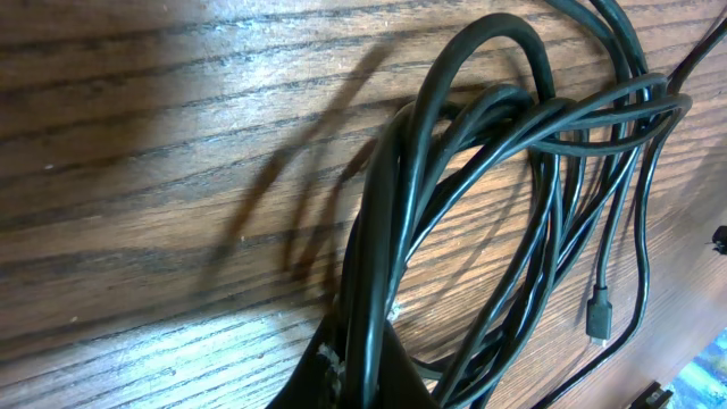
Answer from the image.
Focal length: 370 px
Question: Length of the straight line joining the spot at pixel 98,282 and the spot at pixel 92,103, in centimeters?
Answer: 3.5 cm.

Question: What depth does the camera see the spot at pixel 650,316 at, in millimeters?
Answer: 321 mm.

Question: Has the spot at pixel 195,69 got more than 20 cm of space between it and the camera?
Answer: Nope.

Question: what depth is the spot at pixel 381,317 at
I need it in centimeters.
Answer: 6.8 cm.

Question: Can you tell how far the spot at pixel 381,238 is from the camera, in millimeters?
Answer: 70 mm.

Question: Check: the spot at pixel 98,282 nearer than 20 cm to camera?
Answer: Yep.

